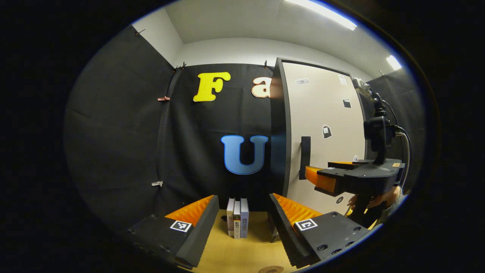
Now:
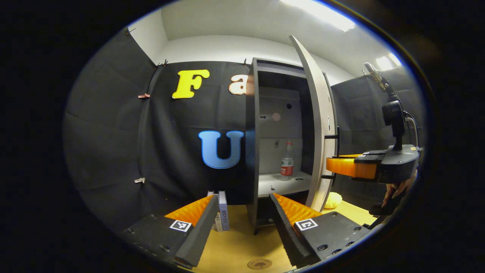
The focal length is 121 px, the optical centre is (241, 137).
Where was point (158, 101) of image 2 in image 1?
[178, 104]
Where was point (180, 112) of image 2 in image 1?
[202, 116]
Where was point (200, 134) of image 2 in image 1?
[222, 138]
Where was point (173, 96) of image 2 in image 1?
[194, 99]
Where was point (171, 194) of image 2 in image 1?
[189, 198]
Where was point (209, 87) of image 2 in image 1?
[231, 90]
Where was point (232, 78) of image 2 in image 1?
[254, 80]
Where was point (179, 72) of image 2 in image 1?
[199, 75]
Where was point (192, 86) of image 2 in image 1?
[213, 89]
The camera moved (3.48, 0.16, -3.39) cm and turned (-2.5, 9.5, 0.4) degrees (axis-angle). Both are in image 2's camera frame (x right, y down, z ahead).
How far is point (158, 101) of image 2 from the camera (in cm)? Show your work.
In image 1: (178, 104)
Lens distortion: too large to triangulate
Estimated depth ≈ 77.0 cm
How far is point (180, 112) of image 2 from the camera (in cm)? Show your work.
In image 1: (202, 116)
Lens distortion: too large to triangulate
Estimated depth ≈ 81.5 cm
